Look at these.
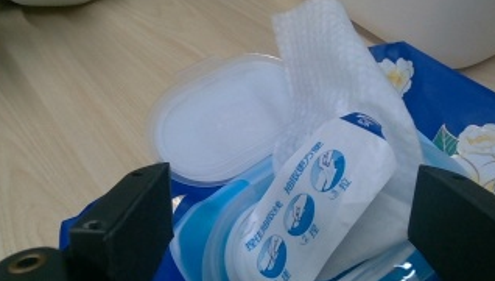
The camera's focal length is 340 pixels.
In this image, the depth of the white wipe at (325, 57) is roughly 0.14 meters.
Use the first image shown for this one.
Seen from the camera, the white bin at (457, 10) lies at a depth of 0.19 meters.
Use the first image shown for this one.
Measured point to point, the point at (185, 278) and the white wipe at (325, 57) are 0.10 meters apart.
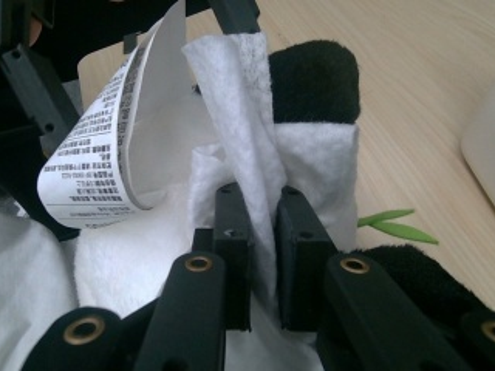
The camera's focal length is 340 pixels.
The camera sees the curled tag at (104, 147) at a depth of 0.11 meters.
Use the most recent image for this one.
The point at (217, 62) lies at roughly 0.09 meters from the camera.
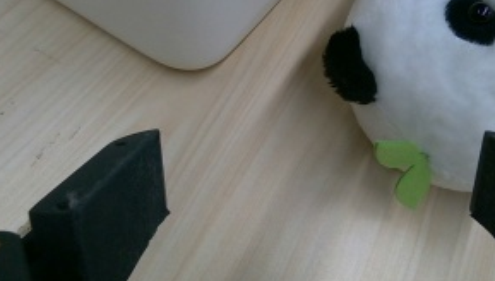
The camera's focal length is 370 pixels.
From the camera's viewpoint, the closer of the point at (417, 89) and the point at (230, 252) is the point at (417, 89).
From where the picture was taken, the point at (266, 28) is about 0.26 meters away.
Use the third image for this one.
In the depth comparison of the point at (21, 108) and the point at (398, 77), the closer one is the point at (398, 77).
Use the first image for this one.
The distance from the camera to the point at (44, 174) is 0.22 meters.
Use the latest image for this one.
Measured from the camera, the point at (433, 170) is 0.18 meters away.
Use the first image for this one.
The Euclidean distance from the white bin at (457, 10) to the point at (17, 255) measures 0.23 meters.
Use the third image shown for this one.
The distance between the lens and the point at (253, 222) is 0.21 meters.
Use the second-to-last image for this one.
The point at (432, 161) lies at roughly 0.34 meters from the camera.
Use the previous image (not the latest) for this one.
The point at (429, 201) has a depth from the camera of 0.31 meters.
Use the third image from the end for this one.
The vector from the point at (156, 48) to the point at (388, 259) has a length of 0.26 meters.
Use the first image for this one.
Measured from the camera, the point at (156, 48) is 0.30 meters away.
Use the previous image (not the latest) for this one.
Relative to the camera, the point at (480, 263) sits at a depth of 0.28 meters.
